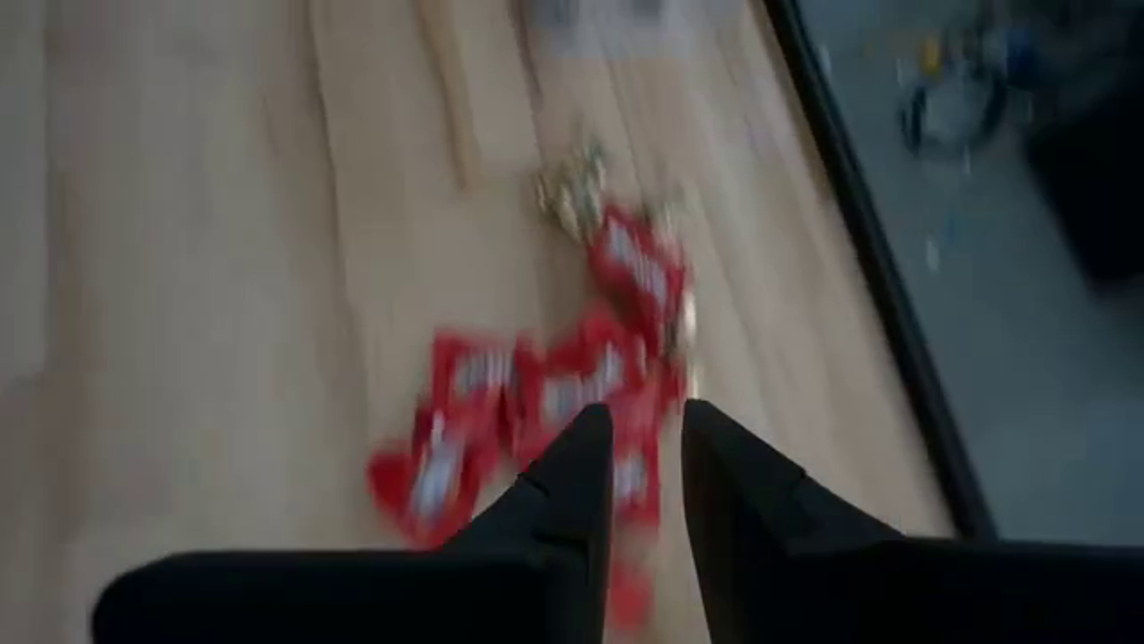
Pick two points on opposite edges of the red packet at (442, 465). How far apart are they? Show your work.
Physical size: about 7.1 cm
Opposite edges: (394, 516), (492, 415)
Size in pixels = sqrt((492 - 394)^2 + (516 - 415)^2) = 141 px
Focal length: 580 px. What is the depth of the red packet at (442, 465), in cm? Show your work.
Distance from the camera = focal length * physical size / size in pixels = 580 * 7.1 / 141 = 29.2 cm
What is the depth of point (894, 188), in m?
1.817
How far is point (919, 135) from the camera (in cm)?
191.9
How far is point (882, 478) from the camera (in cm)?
41.8
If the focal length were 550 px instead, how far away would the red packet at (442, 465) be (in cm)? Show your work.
Distance from the camera = focal length * physical size / size in pixels = 550 * 7.1 / 141 = 27.7 cm
